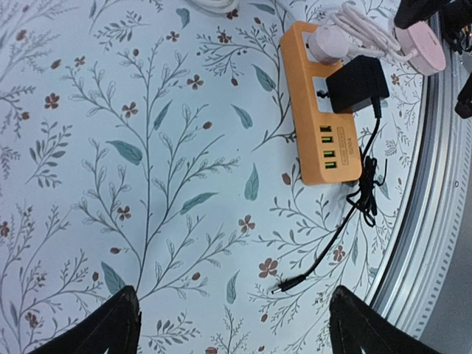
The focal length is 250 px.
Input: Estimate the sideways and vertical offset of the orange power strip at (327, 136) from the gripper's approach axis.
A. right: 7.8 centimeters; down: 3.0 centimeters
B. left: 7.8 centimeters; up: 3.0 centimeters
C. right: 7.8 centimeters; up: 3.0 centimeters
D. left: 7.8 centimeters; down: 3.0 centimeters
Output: C
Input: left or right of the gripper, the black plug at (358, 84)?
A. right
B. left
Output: A
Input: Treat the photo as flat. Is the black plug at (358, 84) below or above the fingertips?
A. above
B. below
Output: A
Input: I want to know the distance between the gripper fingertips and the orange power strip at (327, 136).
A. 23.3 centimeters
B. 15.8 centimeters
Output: B
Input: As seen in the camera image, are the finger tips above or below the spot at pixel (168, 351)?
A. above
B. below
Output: A
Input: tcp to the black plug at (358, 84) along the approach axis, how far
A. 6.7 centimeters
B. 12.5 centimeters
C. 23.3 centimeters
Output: B
